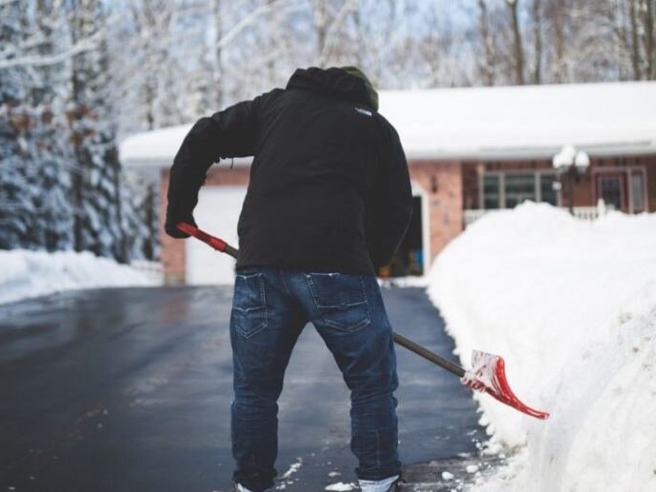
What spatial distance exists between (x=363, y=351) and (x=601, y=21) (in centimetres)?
3174

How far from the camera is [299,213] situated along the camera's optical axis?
2.72 meters

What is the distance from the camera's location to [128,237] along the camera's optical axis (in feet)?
108

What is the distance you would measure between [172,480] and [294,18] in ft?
99.4

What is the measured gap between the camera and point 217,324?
28.3 feet

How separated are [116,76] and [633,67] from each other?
20234mm

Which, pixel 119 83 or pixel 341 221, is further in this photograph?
pixel 119 83

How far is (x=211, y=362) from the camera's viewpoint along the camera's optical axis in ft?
21.0

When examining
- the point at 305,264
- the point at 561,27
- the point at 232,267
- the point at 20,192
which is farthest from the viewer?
the point at 561,27

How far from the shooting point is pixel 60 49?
2548 centimetres

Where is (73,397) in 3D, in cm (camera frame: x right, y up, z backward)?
(-177, -105, -518)

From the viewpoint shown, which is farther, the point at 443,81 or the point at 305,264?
the point at 443,81

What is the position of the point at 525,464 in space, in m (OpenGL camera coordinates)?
(0.89, -0.99, -3.38)

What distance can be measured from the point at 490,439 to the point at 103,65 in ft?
89.8

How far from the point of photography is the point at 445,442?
160 inches

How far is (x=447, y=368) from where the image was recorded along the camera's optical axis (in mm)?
3263

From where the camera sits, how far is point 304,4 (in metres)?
31.4

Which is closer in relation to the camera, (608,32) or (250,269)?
(250,269)

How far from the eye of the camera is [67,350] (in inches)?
275

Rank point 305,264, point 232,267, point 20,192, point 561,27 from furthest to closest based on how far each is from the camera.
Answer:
point 561,27
point 20,192
point 232,267
point 305,264

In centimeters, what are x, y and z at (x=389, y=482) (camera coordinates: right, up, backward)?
(23, -89, -281)

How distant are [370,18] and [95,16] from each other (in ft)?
39.7

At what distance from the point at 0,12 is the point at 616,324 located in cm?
2327
